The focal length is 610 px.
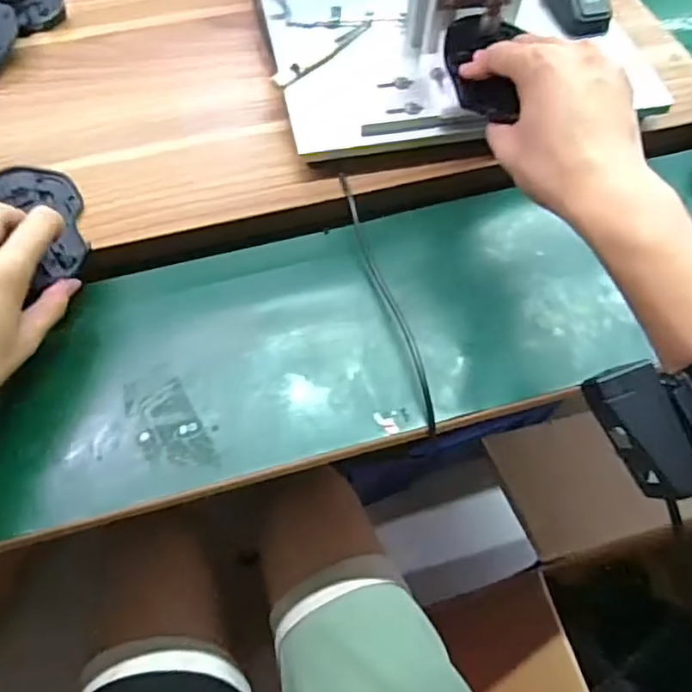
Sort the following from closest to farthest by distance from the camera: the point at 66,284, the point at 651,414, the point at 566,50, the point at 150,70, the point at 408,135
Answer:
1. the point at 651,414
2. the point at 566,50
3. the point at 66,284
4. the point at 408,135
5. the point at 150,70

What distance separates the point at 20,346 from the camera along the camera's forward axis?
36.5 centimetres

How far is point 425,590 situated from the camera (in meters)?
1.091

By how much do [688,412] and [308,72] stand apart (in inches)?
14.41

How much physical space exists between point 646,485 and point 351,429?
174 mm

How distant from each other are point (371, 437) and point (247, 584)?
235 millimetres

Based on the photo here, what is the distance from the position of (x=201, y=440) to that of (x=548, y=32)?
460 millimetres

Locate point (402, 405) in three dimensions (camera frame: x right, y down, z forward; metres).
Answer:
(0.037, 0.039, 0.416)

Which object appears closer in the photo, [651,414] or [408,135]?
[651,414]

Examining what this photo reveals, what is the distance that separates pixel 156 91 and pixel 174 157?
0.109 m

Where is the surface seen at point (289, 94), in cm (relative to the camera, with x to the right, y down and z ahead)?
(-4.6, -20.1, 47.5)

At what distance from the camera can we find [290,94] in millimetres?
475

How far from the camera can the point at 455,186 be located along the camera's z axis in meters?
0.444

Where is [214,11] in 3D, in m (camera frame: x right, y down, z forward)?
(-0.130, -0.328, 0.581)

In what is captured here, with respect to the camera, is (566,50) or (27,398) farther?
(27,398)

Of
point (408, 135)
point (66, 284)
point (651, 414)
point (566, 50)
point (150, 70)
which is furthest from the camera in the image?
point (150, 70)

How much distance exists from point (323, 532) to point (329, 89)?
0.395 m

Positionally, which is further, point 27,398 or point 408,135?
point 408,135

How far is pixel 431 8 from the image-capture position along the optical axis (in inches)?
17.78

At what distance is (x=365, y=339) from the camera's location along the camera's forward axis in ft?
1.434

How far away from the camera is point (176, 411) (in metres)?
0.405

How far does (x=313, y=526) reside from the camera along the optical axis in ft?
1.902

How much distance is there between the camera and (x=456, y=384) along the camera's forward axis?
0.427 meters
